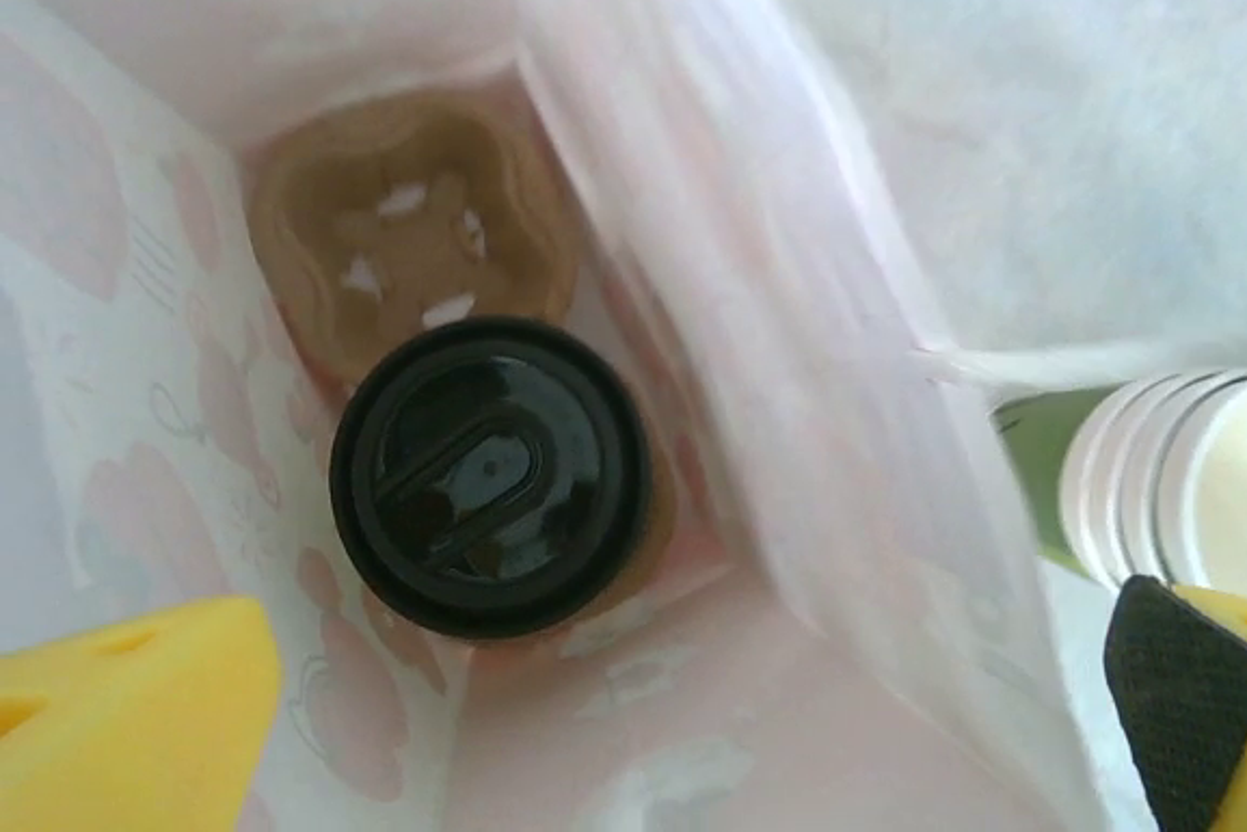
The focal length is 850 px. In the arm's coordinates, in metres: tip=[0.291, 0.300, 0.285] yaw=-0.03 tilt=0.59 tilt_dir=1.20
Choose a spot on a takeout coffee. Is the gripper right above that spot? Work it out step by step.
Takeout coffee: at (491, 478)
Where the gripper would land: (578, 495)
Error right in the image ≈ -0.023 m
Error up in the image ≈ 0.004 m
Image right, in the arm's axes = (cos(yaw), sin(yaw)) = (cos(-0.03), sin(-0.03)) = (1.000, -0.030)
Image up, in the arm's axes = (-sin(yaw), cos(yaw)) = (0.030, 1.000)
Move = error right * image right + error up * image up = -0.023 * (1.000, -0.030) + 0.004 * (0.030, 1.000) = (-0.023, 0.005) m
Goal = tip + move = (0.291, 0.300) + (-0.023, 0.005) = (0.268, 0.305) m
Length of the move = sqrt((-0.023)^2 + 0.005^2) = 0.024 m
Lined up (within 0.02 m)? 0.024 >= 0.02, so no
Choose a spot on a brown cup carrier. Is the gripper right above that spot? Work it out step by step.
Brown cup carrier: at (413, 227)
Where the gripper would land: (578, 495)
Error right in the image ≈ -0.056 m
Error up in the image ≈ 0.095 m
Image right, in the arm's axes = (cos(yaw), sin(yaw)) = (cos(-0.03), sin(-0.03)) = (1.000, -0.030)
Image up, in the arm's axes = (-sin(yaw), cos(yaw)) = (0.030, 1.000)
Move = error right * image right + error up * image up = -0.056 * (1.000, -0.030) + 0.095 * (0.030, 1.000) = (-0.053, 0.097) m
Goal = tip + move = (0.291, 0.300) + (-0.053, 0.097) = (0.238, 0.397) m
Length of the move = sqrt((-0.053)^2 + 0.097^2) = 0.111 m
Lined up (within 0.02 m)? 0.111 >= 0.02, so no
